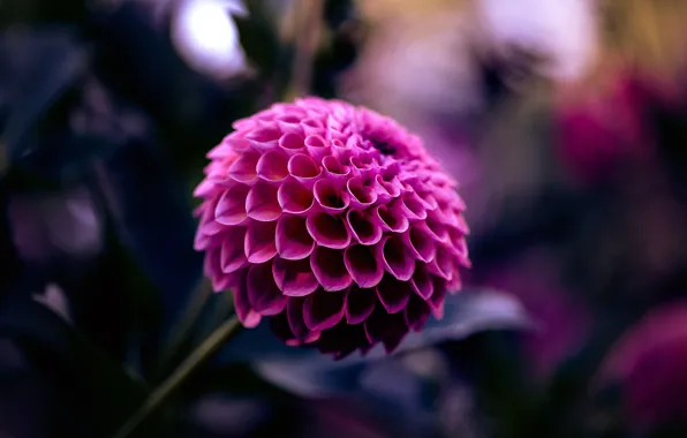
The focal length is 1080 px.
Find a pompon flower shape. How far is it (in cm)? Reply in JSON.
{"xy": [331, 225], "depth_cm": 23.7}
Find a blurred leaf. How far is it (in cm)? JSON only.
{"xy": [350, 367], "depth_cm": 30.4}
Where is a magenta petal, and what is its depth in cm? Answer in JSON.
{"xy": [244, 303], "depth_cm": 23.7}
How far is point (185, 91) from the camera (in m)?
0.38
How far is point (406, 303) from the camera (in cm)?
23.6
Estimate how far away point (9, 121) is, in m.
0.32
